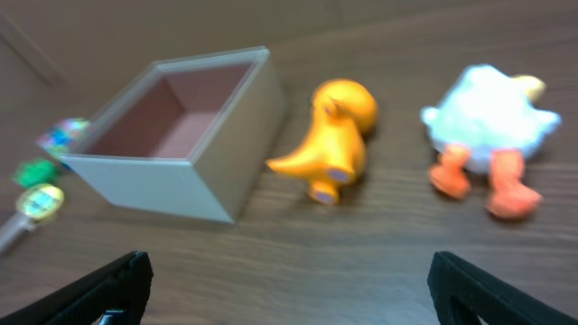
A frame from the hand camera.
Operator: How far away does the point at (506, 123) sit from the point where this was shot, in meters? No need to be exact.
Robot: About 0.21 meters
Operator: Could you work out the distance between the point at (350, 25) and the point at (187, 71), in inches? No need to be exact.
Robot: About 13 inches
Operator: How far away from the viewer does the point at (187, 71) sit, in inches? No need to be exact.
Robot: About 17 inches
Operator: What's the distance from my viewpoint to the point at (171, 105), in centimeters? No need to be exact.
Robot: About 46 centimeters
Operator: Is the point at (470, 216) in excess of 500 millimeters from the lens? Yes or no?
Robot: No
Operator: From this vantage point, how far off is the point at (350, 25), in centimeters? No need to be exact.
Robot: About 56 centimeters
